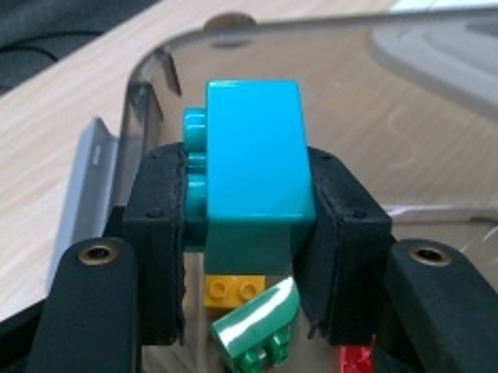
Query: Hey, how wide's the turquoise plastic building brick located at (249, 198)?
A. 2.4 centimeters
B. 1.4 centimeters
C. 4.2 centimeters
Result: A. 2.4 centimeters
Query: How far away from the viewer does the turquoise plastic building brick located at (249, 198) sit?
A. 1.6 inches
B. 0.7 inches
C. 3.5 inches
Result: C. 3.5 inches
